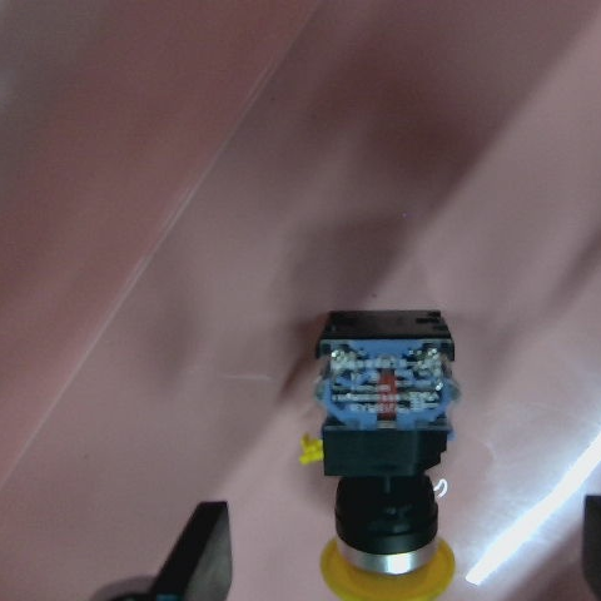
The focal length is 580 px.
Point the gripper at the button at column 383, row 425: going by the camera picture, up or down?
To aim directly at the button at column 383, row 425, the end effector must shift, in its own camera frame, up.
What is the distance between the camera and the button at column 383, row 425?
The depth of the button at column 383, row 425 is 15 centimeters.
